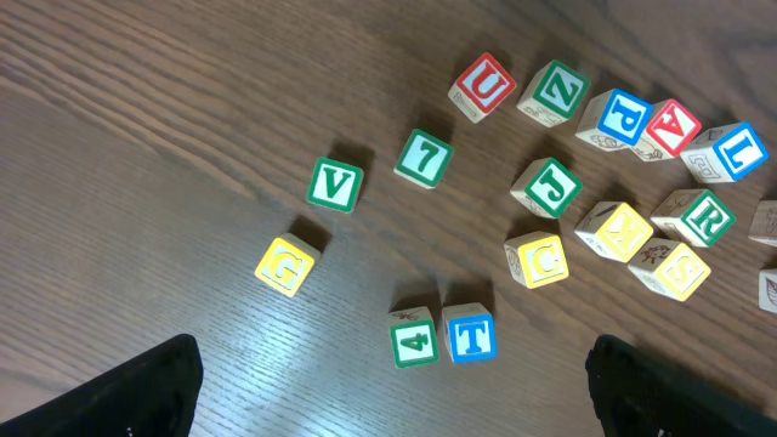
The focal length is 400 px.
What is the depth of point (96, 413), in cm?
6.5
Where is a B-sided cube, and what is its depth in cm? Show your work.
Position in the image: (546, 188)
Edges: (526, 170), (568, 206)
Apparent size = √((568 − 526)² + (206 − 170)²) = 55 px
True size ≈ 3.6 cm
Depth = focal length × true size / apparent size = 400 × 3.6 / 55 = 26.2 cm
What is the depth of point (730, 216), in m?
0.27
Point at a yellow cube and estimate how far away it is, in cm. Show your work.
Position in the image: (289, 259)
Edges: (272, 287), (301, 241)
Apparent size = √((301 − 272)² + (287 − 241)²) = 54 px
True size ≈ 3.6 cm
Depth = focal length × true size / apparent size = 400 × 3.6 / 54 = 26.7 cm
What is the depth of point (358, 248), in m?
0.29
